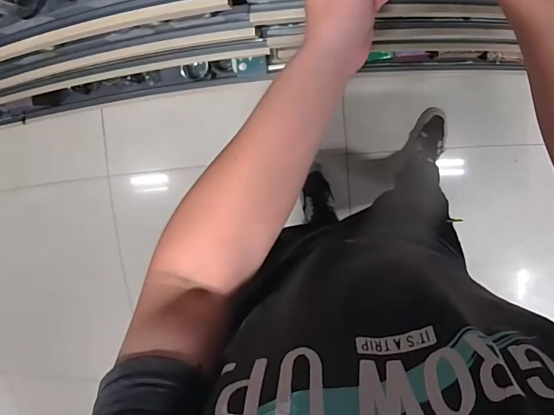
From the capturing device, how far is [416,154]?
1246mm

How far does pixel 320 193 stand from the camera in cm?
134.5

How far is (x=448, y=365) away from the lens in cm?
25.3

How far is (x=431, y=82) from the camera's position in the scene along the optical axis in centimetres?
125.0

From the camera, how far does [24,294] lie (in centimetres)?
164.7

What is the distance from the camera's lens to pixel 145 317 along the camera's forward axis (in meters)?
0.318

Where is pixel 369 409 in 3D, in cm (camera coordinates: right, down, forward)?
(5.0, 11.6, 23.6)

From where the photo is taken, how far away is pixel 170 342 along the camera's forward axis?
0.941 feet

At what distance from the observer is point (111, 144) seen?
1433mm

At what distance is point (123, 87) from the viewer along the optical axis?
1.256 meters
